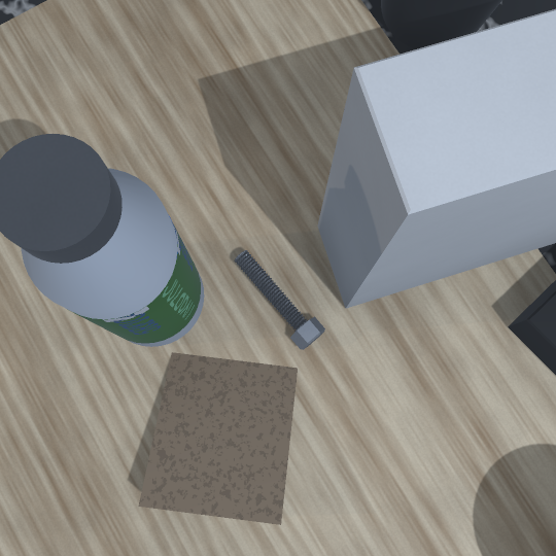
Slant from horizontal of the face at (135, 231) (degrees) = 71 deg
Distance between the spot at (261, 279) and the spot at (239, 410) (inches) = 2.3 inches
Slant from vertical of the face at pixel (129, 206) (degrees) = 19 deg
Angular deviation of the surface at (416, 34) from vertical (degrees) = 7 deg
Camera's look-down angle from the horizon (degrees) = 78 deg
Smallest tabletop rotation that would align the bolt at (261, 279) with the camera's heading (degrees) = 42 deg
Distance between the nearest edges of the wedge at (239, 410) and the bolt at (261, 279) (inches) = 0.4 inches
